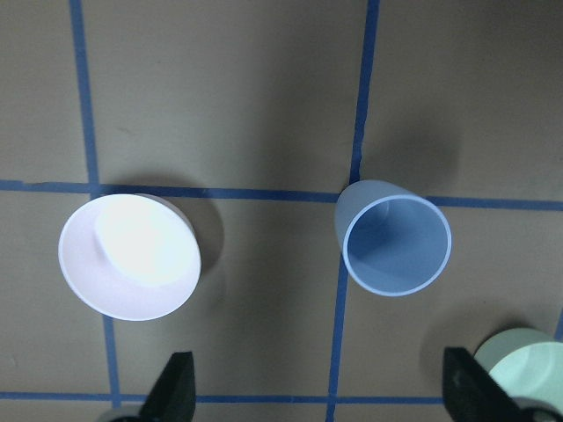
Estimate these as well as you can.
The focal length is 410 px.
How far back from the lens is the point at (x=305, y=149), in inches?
15 inches

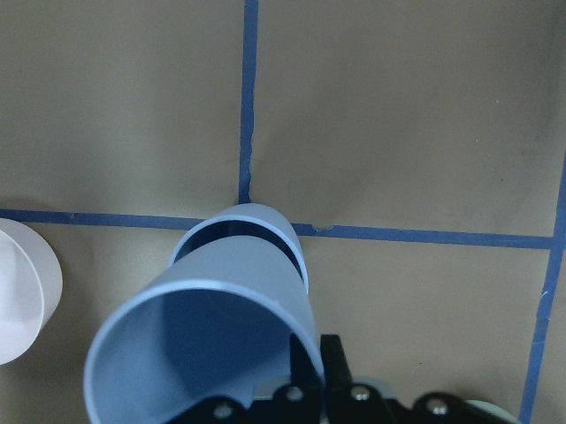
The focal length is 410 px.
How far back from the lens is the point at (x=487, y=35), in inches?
11 inches

